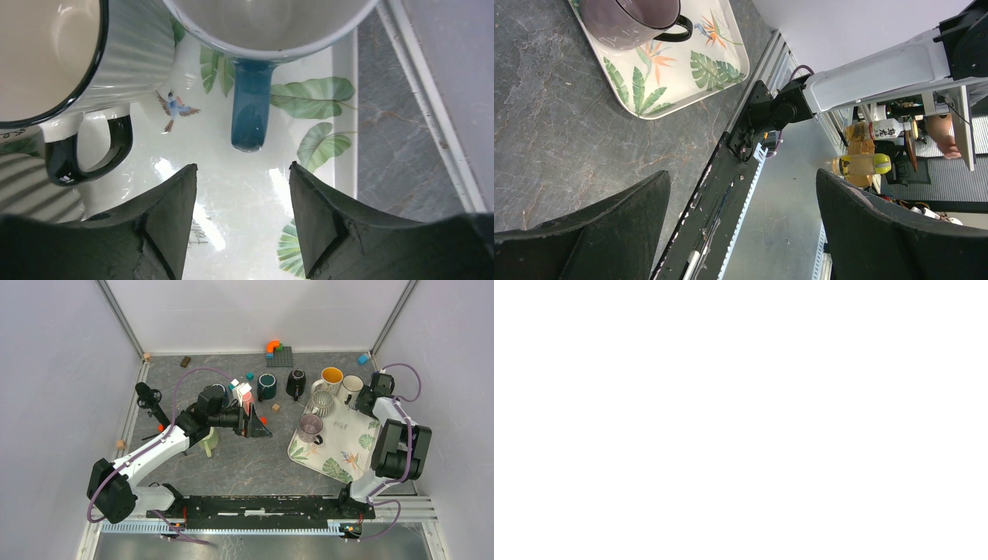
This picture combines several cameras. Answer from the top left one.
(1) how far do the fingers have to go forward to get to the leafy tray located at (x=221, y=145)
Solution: 39 millimetres
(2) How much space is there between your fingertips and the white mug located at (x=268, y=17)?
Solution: 108 millimetres
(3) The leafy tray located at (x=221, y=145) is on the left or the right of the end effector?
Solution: Left
